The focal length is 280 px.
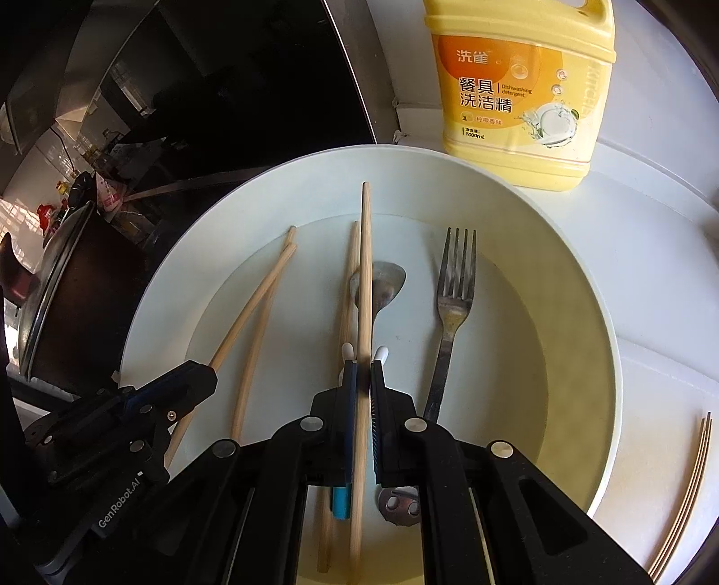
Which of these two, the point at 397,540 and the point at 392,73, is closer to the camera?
the point at 397,540

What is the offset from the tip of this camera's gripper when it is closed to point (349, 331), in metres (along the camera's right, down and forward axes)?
(-0.008, -0.022, 0.031)

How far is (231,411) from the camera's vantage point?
164mm

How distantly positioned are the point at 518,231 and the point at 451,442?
0.348 feet

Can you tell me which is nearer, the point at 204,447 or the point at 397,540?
the point at 397,540

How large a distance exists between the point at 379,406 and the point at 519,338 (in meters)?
0.096

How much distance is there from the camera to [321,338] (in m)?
0.168

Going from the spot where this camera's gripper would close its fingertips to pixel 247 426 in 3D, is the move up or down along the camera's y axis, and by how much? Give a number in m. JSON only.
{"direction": "down", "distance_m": 0.041}

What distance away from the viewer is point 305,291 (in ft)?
0.610

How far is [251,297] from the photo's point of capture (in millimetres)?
193

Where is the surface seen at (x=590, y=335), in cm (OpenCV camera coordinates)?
(9.5, 1.1, 8.5)

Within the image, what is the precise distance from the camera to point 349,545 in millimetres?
109

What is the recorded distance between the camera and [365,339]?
4.94 inches

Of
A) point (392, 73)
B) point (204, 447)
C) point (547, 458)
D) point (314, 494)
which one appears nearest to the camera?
point (547, 458)

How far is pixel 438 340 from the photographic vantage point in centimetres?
14.7

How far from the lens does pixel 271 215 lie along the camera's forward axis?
0.650ft

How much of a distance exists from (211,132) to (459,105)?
296 mm

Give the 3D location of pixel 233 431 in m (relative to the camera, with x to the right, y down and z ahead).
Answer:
(-0.083, 0.081, 0.155)

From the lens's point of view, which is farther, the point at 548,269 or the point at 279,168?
the point at 279,168

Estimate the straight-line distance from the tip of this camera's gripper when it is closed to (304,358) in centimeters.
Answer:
5.2

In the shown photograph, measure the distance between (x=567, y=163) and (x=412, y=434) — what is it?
0.229 meters

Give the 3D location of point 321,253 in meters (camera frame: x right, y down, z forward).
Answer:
(-0.028, -0.038, 0.195)

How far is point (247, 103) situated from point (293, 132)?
6.3 cm

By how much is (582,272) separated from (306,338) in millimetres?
155

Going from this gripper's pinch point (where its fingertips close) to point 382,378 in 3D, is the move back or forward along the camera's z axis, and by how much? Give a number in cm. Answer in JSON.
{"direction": "back", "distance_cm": 2.6}

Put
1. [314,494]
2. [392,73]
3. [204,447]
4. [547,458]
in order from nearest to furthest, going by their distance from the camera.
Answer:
[547,458], [314,494], [204,447], [392,73]

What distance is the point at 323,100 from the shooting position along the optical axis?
0.194 metres
